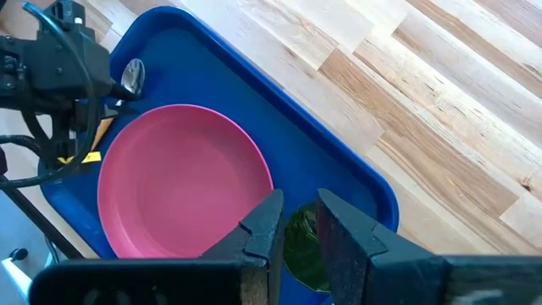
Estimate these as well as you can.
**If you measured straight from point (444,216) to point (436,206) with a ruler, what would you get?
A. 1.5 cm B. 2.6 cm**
A

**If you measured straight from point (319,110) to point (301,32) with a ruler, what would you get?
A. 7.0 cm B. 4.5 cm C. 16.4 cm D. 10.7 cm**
D

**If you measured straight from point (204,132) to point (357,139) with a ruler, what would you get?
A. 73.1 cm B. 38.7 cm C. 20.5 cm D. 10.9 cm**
C

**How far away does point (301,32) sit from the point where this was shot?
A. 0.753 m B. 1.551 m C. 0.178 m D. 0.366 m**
D

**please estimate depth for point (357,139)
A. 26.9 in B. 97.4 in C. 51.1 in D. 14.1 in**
D

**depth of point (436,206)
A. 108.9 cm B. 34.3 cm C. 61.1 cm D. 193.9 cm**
B

